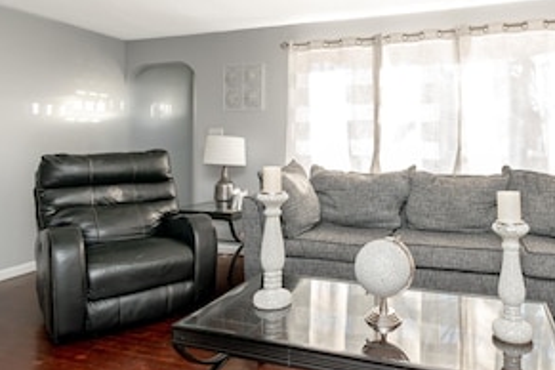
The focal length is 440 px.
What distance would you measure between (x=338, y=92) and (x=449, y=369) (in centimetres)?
294

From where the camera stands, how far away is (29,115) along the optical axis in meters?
4.20

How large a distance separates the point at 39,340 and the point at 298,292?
63.5 inches

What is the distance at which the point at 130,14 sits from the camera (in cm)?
403

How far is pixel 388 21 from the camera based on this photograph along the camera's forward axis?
3652 mm

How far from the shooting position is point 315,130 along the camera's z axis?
4.04 m

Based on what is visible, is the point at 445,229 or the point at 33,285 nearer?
the point at 445,229

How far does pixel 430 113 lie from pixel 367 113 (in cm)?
55

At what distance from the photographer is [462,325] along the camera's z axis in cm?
168

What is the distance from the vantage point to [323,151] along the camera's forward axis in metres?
4.01

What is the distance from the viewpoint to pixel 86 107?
466 cm

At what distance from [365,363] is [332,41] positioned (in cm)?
308

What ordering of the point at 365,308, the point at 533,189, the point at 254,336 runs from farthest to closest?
the point at 533,189, the point at 365,308, the point at 254,336

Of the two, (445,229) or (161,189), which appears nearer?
(445,229)

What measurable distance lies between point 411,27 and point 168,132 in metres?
2.87

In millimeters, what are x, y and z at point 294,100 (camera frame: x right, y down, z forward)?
(211, -814, 4112)

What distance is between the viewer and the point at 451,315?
179 centimetres

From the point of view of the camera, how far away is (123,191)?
11.3 ft

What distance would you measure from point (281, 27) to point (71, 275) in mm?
2730

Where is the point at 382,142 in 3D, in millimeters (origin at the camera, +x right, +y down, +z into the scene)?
(948, -387, 3714)

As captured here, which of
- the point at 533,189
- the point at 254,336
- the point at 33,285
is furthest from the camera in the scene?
the point at 33,285

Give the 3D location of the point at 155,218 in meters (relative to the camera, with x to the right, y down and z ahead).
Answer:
(-0.81, 0.21, 3.40)

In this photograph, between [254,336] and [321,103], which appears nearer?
[254,336]
